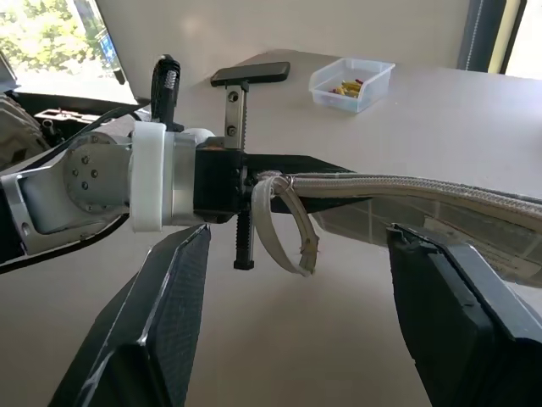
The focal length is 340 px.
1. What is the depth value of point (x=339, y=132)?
467 millimeters
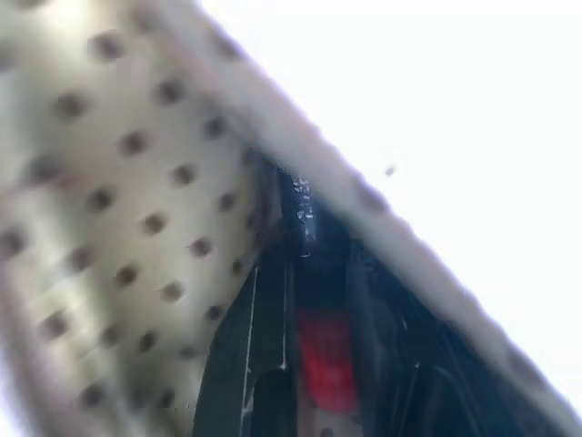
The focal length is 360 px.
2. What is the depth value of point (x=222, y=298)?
80 millimeters
